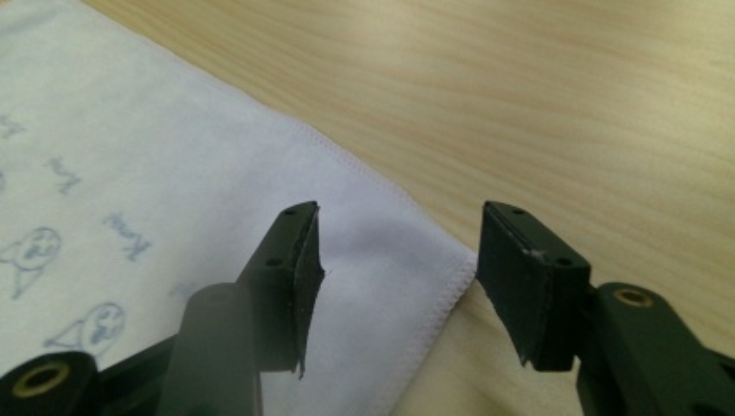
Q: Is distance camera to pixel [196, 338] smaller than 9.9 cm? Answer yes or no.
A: yes
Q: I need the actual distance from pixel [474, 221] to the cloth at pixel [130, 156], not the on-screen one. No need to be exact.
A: 16 cm
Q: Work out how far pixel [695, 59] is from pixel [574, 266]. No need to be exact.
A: 17 cm
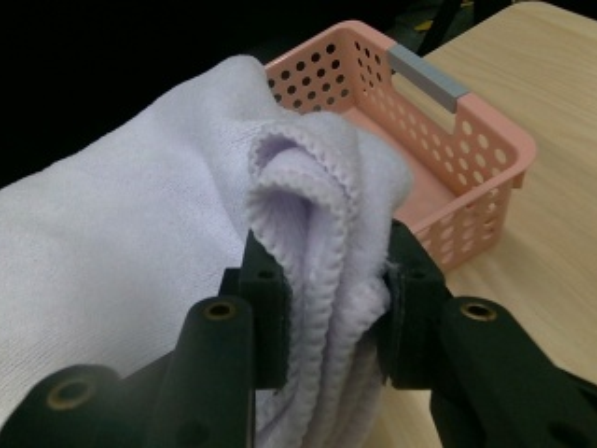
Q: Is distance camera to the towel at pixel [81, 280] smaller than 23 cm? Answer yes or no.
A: yes
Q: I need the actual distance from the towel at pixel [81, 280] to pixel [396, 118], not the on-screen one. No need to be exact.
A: 28 cm
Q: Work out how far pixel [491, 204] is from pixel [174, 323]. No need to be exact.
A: 19 cm
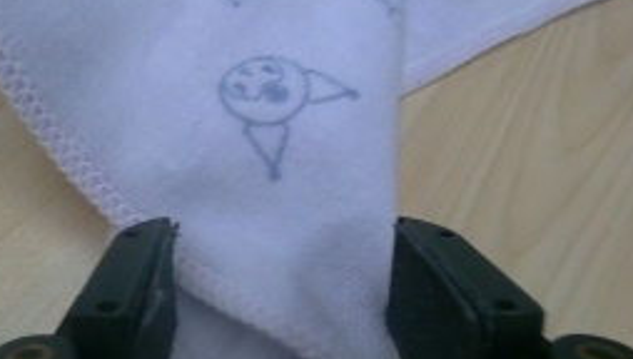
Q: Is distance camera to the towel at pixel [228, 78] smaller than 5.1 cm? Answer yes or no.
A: no
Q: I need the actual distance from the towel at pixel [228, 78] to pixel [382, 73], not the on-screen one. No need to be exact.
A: 4 cm
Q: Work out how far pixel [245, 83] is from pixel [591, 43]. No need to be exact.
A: 13 cm
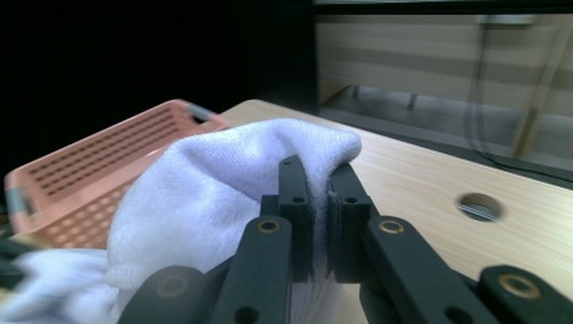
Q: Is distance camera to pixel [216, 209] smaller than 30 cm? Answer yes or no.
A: yes
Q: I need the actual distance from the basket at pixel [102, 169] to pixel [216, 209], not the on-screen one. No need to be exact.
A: 54 cm
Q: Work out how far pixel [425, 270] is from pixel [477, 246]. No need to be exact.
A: 32 cm
